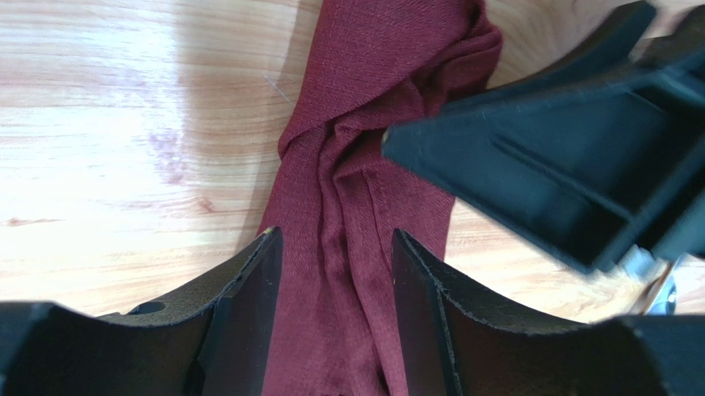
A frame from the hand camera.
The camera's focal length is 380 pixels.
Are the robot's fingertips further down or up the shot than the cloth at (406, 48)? Down.
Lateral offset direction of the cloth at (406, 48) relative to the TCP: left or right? Right.
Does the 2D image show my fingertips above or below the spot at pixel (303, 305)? Above.
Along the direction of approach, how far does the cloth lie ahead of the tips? 67mm.
